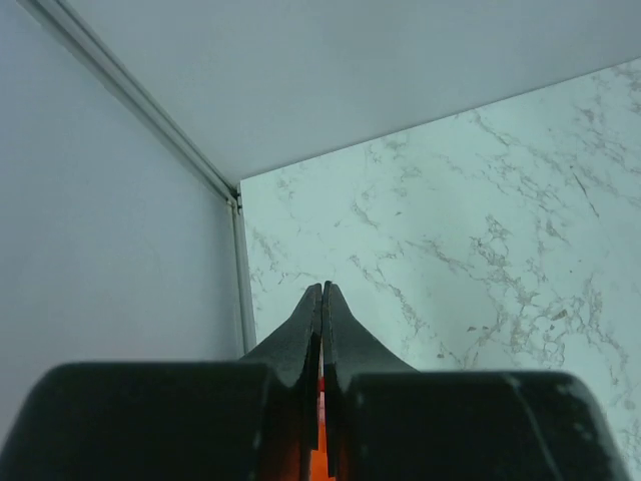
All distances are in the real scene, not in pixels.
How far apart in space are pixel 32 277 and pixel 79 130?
19.5 centimetres

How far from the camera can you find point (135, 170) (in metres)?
0.547

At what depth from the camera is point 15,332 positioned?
32.4cm

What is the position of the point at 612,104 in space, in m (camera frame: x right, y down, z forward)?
(0.498, -0.239, 0.675)

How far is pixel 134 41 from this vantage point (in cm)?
51.2

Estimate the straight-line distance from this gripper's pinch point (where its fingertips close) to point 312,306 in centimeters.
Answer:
3.3

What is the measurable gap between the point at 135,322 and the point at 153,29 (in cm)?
37.3

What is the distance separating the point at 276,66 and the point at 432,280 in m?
0.410

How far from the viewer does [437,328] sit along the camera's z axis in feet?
1.990

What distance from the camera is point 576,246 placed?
602 millimetres

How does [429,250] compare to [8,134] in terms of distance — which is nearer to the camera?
[8,134]

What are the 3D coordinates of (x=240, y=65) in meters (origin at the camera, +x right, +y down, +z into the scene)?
(-0.125, -0.259, 0.575)

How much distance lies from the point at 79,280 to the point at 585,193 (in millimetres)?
721

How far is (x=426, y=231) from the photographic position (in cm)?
67.1

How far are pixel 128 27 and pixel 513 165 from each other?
2.038 ft

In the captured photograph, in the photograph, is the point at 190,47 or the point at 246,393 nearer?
the point at 246,393

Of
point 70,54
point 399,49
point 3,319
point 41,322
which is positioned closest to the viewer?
point 3,319

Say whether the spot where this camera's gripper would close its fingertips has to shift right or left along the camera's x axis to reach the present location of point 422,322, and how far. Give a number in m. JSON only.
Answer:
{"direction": "right", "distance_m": 0.152}

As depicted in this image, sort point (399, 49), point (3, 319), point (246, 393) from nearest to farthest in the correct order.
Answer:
point (246, 393) < point (3, 319) < point (399, 49)

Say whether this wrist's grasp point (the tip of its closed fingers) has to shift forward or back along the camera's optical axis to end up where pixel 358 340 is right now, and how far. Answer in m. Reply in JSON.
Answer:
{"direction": "back", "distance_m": 0.058}

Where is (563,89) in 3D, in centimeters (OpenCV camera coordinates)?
(43.3, -27.8, 70.9)

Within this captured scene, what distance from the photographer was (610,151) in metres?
0.644

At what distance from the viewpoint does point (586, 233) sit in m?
0.604

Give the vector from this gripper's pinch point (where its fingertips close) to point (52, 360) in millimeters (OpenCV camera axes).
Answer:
(-245, 88, 200)

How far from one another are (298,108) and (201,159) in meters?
0.208

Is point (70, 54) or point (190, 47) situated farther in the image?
point (190, 47)

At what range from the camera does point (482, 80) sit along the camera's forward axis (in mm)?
683
